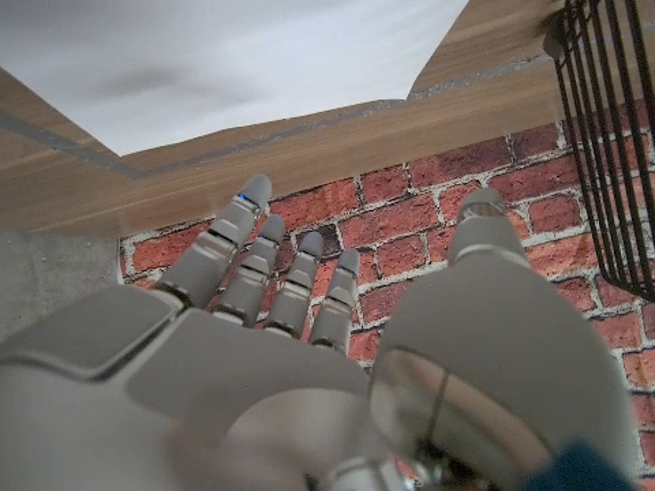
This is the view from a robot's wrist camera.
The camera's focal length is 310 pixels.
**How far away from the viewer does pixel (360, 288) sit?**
Approximately 0.585m

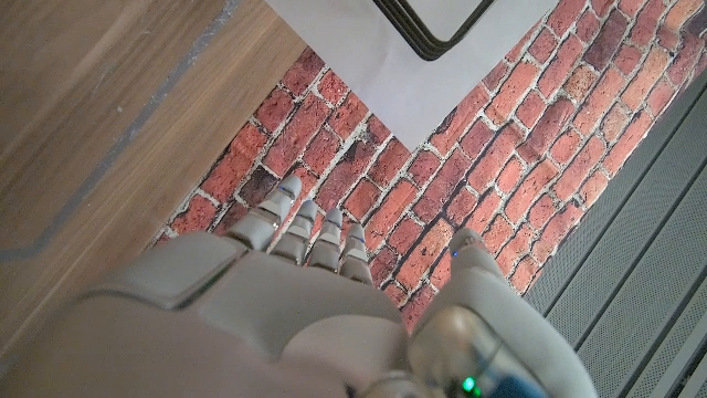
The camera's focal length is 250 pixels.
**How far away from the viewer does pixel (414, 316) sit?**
Approximately 0.639m

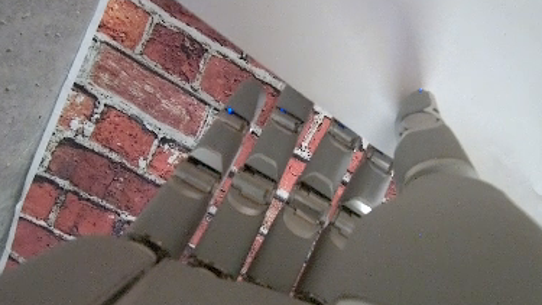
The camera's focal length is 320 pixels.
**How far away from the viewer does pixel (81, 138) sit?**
Approximately 0.531m

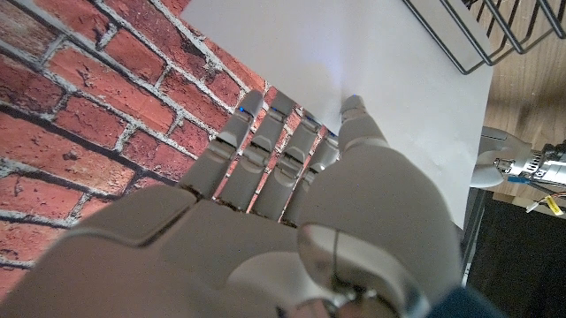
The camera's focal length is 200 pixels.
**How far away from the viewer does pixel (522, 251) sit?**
Approximately 1.647m

